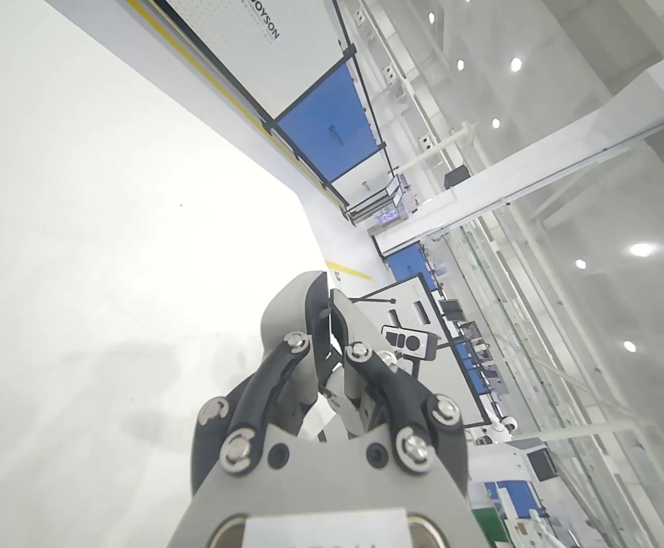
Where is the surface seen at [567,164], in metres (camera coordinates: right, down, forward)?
(2.551, -1.349, 2.425)

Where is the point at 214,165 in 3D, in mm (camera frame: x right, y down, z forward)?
(-197, -214, 398)

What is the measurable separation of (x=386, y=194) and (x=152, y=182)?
3830 millimetres

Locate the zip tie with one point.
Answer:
(375, 299)

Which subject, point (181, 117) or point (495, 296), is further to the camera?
point (495, 296)

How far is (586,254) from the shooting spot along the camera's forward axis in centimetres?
316.5

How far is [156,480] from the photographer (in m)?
0.177

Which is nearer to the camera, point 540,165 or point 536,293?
point 540,165

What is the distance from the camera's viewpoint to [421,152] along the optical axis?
4270 mm

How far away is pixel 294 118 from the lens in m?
2.070

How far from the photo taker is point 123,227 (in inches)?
9.14

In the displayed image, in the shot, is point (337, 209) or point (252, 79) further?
point (337, 209)

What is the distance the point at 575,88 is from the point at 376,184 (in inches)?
93.14

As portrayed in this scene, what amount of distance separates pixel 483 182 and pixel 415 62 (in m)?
2.990

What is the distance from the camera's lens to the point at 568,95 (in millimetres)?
2518

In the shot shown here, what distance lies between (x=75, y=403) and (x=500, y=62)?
522.7 centimetres

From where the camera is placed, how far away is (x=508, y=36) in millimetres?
2934

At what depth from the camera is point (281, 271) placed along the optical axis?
454 millimetres
